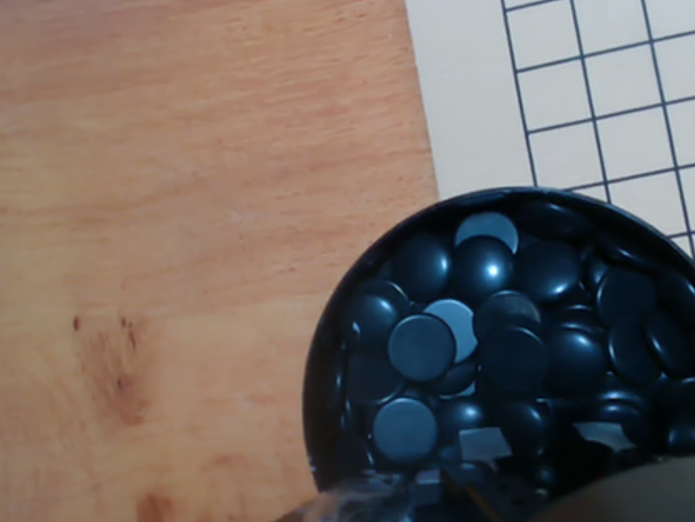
Estimate depth: point <665, 240>.
[1] 20.8 cm [2] 74.7 cm [3] 39.5 cm [4] 11.0 cm
1
How far into the scene is the round black bowl at <532, 366>, counting from the camera?
[1] 22.2 cm [2] 47.6 cm
1
What's the camera's distance to point <264, 77>?
[1] 44.2 cm [2] 19.1 cm [3] 12.6 cm [4] 29.1 cm
4
In this image, is point <367, 137> over 70 cm away from the camera?
[1] No [2] Yes
1
Point <225, 317> — depth?
[1] 95.9 cm [2] 28.7 cm [3] 52.5 cm [4] 15.7 cm
2
need distance the round black bowl at <532, 366> to point <264, 77>
[1] 29.6 cm [2] 7.6 cm [3] 15.0 cm
3
